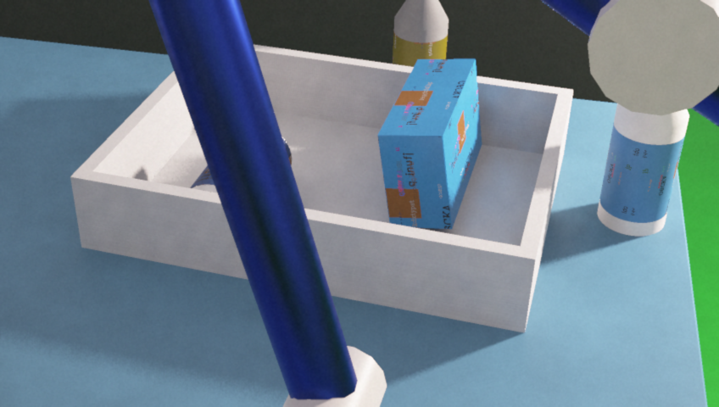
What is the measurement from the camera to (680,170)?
2412 millimetres

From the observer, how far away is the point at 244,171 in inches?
19.53

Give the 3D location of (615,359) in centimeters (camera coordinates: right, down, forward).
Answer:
(20.4, 12.4, 80.9)

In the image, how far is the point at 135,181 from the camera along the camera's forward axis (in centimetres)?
87.2

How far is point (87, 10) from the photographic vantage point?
1.55m

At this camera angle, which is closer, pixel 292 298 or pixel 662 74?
pixel 662 74

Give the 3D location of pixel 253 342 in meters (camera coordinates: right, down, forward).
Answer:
(-0.085, 0.111, 0.816)

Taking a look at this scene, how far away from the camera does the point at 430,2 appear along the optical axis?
3.554 feet

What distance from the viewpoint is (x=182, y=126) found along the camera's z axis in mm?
1060

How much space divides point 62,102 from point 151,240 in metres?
0.33

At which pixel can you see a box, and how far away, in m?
(431, 143), 0.888 m

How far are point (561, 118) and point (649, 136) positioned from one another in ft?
0.36

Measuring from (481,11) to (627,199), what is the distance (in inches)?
22.49

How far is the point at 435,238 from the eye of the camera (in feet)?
2.66

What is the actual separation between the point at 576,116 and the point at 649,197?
0.771 ft

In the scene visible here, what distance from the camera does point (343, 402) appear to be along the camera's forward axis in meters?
0.57

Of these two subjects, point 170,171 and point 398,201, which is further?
point 170,171

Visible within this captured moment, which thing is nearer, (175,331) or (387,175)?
(175,331)
